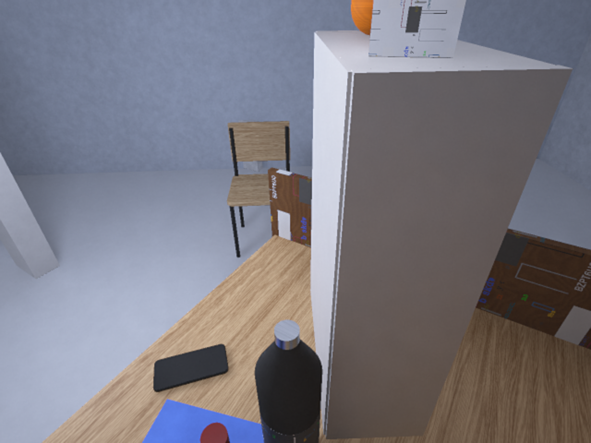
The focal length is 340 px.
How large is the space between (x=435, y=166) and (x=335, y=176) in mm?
95

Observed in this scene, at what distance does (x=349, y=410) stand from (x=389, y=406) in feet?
0.203

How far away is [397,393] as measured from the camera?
0.508 metres

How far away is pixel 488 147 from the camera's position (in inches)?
11.52

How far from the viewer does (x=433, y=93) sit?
26.6 centimetres

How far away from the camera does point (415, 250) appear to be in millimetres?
354

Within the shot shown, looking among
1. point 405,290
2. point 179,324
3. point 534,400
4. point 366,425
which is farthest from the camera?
point 179,324

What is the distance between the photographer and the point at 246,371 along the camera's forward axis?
690mm

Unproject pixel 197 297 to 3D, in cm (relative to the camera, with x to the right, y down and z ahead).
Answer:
(-61.5, 47.6, 211.7)

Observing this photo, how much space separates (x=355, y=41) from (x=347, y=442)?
0.622 metres

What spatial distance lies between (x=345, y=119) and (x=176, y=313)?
198.9cm

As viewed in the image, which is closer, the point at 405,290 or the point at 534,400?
the point at 405,290

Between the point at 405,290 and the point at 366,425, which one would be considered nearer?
the point at 405,290

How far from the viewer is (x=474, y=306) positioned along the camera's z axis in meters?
0.406

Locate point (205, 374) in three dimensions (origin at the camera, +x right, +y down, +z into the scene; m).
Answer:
(-0.180, 0.305, 0.677)

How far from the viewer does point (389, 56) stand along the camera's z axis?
1.052ft

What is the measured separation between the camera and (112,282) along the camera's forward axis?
223.7 cm

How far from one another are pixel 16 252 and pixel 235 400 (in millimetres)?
2313

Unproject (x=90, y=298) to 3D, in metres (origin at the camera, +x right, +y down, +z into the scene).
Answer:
(-1.282, 0.483, 2.123)

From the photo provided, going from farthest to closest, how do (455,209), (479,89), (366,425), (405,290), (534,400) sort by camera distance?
1. (534,400)
2. (366,425)
3. (405,290)
4. (455,209)
5. (479,89)

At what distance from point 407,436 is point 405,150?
0.529 meters

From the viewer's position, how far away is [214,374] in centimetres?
67.7
